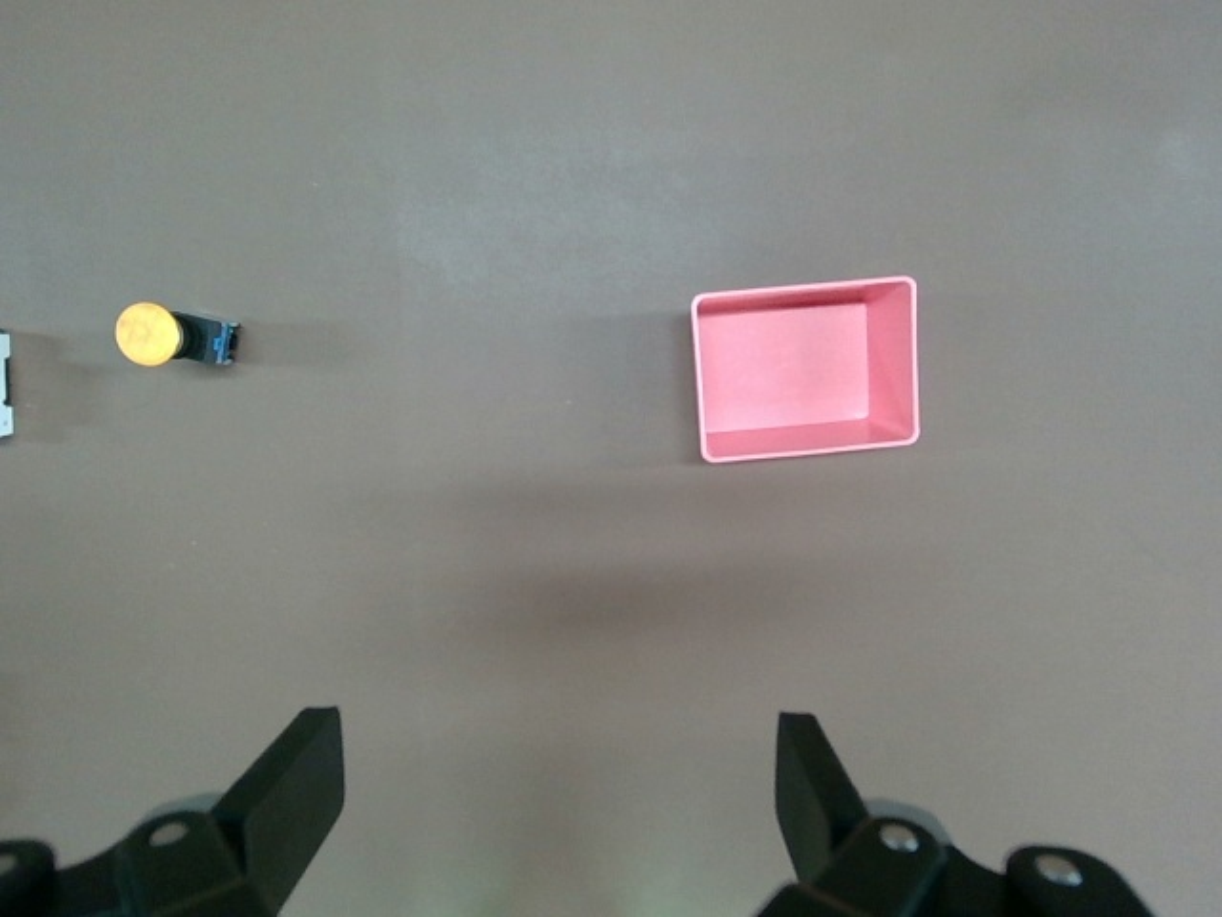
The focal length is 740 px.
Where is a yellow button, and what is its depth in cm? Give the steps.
Position in the image: (146, 329)
Edges: (124, 310), (171, 358)
Size in pixels = √((171 − 124)² + (358 − 310)²) = 67 px
True size ≈ 4.2 cm
Depth = focal length × true size ÷ size in pixels = 740 × 4.2 ÷ 67 = 46.4 cm
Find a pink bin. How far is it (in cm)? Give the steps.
Position in the image: (804, 367)
Edges: (697, 379), (916, 360)
Size in pixels = √((916 − 697)² + (379 − 360)²) = 220 px
True size ≈ 15.1 cm
Depth = focal length × true size ÷ size in pixels = 740 × 15.1 ÷ 220 = 50.8 cm
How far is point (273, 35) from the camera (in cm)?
50.1
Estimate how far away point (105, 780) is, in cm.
59.2
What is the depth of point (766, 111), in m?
0.52
